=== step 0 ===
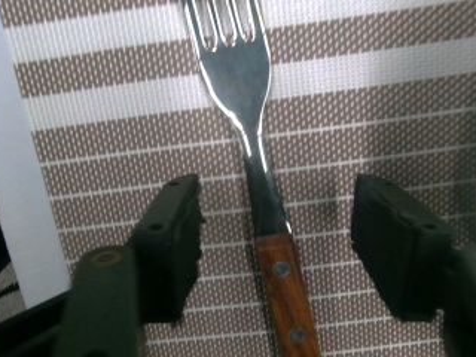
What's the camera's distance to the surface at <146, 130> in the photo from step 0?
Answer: 11.4 cm.
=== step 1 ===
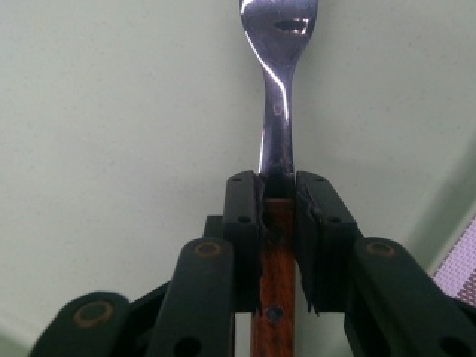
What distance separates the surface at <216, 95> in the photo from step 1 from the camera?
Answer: 12.7 cm.
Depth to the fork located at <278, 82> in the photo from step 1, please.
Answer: 9.1 cm.
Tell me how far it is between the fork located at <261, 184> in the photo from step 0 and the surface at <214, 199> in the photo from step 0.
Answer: 1.8 cm.
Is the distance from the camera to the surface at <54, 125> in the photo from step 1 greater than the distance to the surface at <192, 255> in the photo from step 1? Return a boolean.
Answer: True
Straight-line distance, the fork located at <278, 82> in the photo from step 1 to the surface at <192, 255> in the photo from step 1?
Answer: 5.3 cm.
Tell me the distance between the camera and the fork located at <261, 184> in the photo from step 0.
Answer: 11.3 cm.
